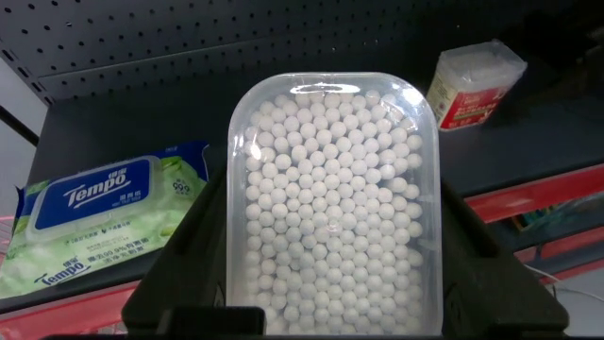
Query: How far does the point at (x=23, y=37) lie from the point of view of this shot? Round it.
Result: 38 cm
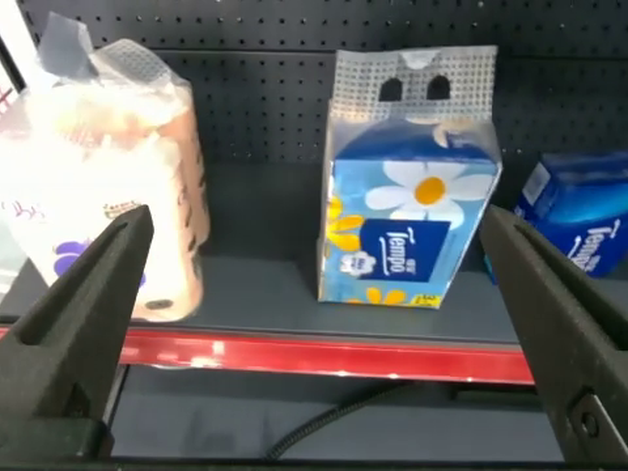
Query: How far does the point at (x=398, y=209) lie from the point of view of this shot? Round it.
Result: 37 cm
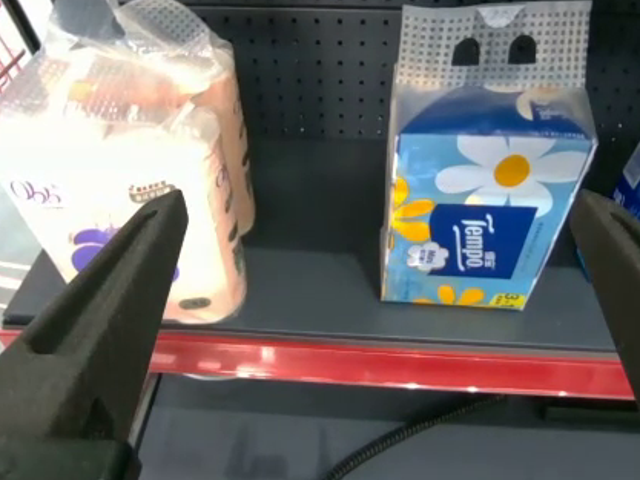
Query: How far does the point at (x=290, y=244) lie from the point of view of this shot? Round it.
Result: 53 cm
